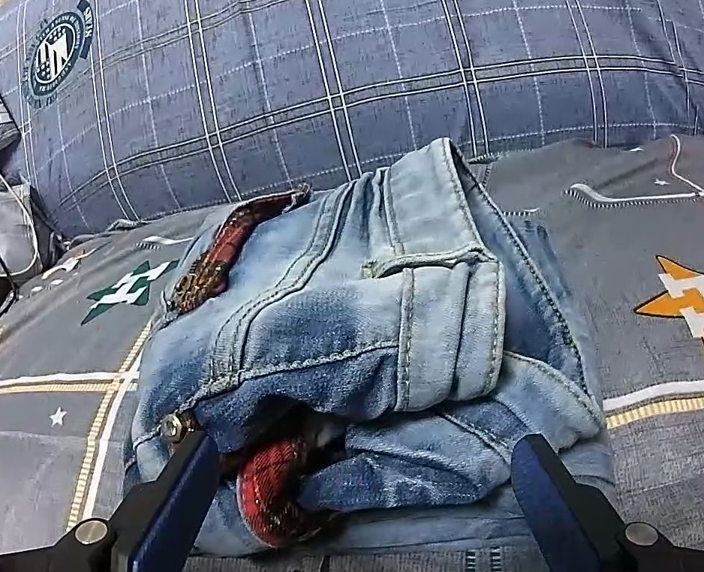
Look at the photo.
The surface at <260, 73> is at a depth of 19 inches.
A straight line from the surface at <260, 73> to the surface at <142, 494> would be 20 inches long.
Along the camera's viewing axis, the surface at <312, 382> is 5 inches out.
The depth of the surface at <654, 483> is 6 inches.
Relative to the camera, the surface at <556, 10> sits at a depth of 17 inches.
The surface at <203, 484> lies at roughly 4 inches from the camera.
